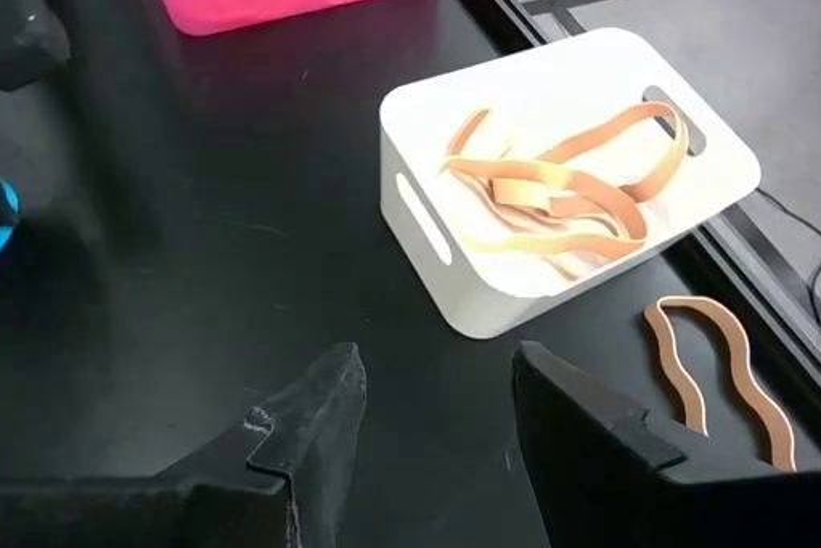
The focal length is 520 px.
If I wanted my jaws lined up with the pink basket at [217, 20], how far would I slide sideways? -> Roughly 5.7 inches to the left for the pink basket at [217, 20].
How far away from the viewer does the white basket at [561, 85] sit? -> About 13.5 inches from the camera.
Is the white basket at [561, 85] left or right of the gripper, and by how much? -> I'd say 3.9 inches to the right.
camera to the pink basket at [217, 20] distance pls -> Depth: 15.4 inches.
